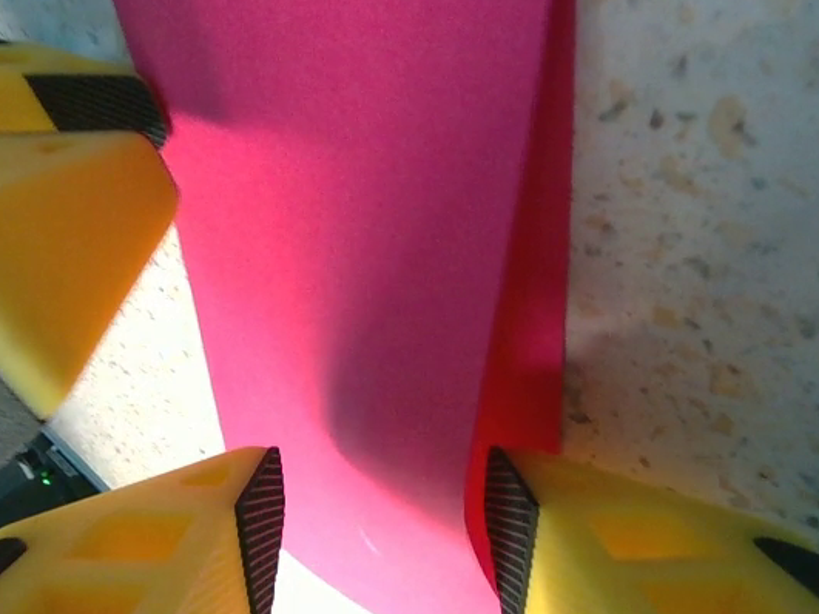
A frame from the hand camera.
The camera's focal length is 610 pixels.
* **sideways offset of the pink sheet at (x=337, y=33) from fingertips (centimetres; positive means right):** -0.7
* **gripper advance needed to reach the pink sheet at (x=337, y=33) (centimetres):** 1.7
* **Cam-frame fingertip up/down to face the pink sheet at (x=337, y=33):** up
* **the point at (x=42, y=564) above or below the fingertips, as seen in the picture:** below
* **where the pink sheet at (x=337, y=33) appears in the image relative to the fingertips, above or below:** above
